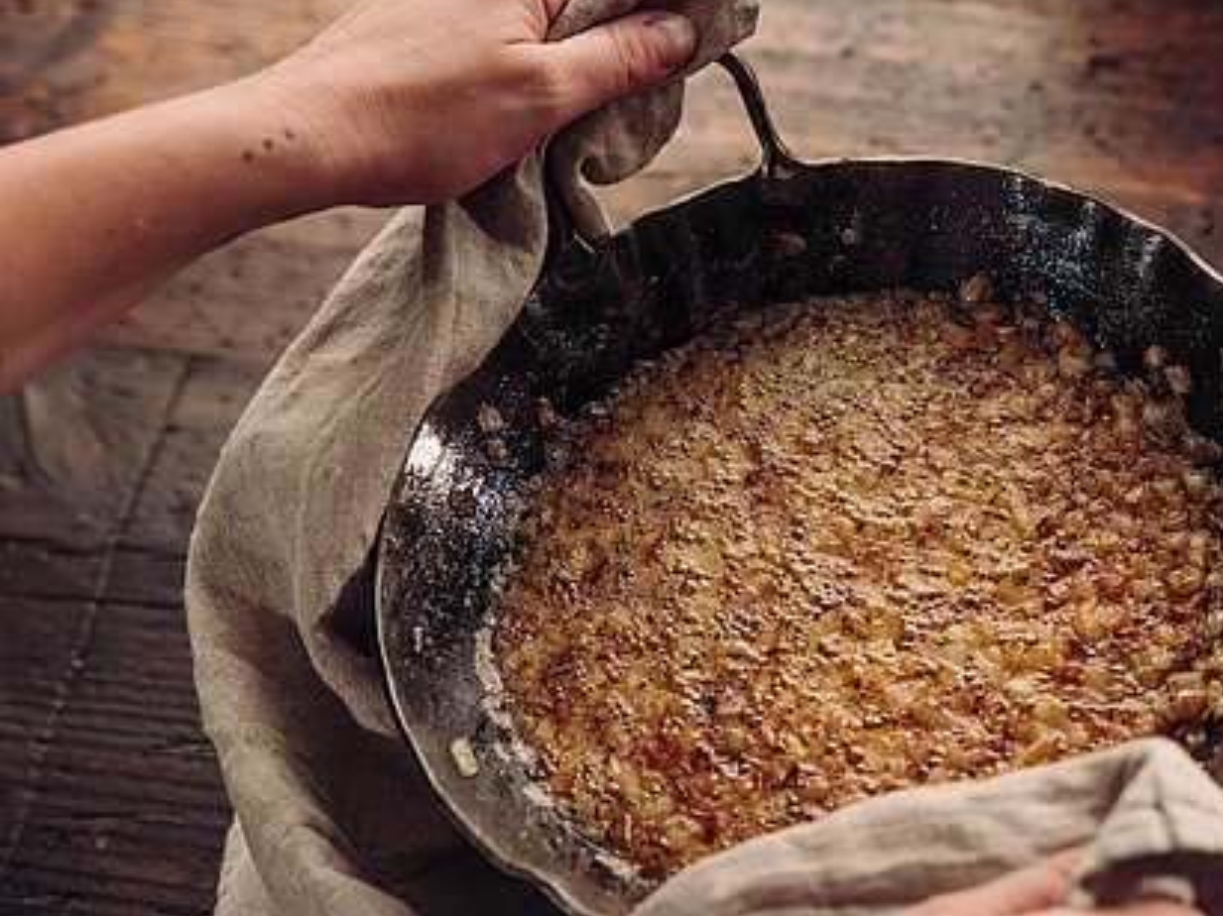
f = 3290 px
distance from the cast iron skillet at pixel (760,272) to the skillet handle at pixel (769,173) is roughly 1.5 inches
In this image, the depth of the skillet handle at pixel (769,173) is roughly 38.0 inches.
In camera coordinates, the cast iron skillet at pixel (760,272) has a depth of 39.0 inches.
Relative to the camera, the point at (900,697) sits at a depth of 35.5 inches.
Of the point at (1221,560) and the point at (1179,4), the camera is farther from the point at (1179,4).
Relative to the camera, the point at (236,486) sits at a depth of 37.1 inches.
A straight line from the point at (1221,560) to the point at (1179,4) would be 14.8 inches long.
